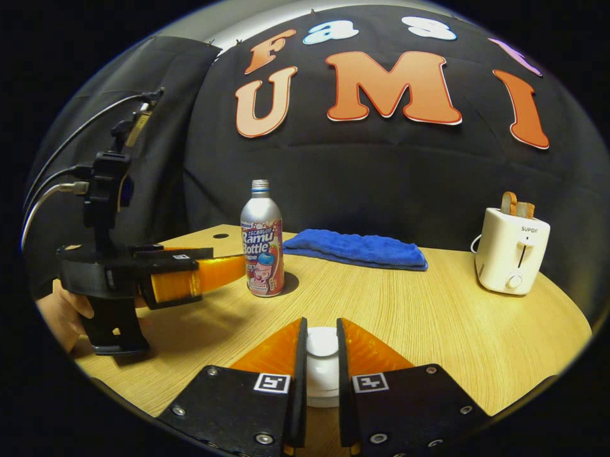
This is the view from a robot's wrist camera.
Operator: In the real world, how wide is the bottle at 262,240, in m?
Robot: Around 0.058 meters
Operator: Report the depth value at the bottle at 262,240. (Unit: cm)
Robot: Around 28.1 centimeters
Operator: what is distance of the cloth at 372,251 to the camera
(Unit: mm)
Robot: Around 451 millimeters
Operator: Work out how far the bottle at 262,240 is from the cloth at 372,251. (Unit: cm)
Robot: Around 26.7 centimeters
